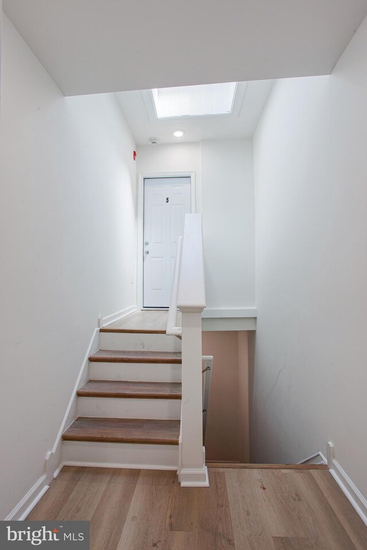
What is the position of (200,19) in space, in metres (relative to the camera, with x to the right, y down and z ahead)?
(0.07, -1.10, 1.20)

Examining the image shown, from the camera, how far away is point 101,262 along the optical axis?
8.06 ft

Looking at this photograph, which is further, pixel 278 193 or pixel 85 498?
pixel 278 193

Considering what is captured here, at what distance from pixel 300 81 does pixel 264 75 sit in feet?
1.92

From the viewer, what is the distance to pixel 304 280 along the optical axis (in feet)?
6.14

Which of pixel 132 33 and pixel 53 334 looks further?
pixel 53 334

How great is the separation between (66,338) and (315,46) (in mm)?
2081

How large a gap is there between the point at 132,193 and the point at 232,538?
3.45 meters

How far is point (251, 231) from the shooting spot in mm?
3533

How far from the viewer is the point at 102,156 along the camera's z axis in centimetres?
251

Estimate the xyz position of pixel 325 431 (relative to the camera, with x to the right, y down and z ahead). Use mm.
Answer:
(787, 867, 1549)

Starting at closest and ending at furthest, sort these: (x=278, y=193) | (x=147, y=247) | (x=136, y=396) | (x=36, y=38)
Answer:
(x=36, y=38), (x=136, y=396), (x=278, y=193), (x=147, y=247)

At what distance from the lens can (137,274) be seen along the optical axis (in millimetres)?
3854

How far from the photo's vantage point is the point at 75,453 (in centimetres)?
164

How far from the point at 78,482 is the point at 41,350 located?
72cm

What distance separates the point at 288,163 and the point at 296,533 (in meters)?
2.20

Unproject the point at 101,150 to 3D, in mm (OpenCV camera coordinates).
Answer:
(-725, -1106, 2477)

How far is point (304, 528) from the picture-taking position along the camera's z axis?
115 cm

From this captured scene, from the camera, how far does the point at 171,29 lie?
1.24 metres

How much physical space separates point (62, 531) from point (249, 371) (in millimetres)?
2813

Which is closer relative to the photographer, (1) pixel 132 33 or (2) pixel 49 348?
(1) pixel 132 33

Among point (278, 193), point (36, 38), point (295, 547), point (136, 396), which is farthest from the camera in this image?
point (278, 193)

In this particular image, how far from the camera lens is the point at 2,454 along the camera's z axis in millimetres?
1141
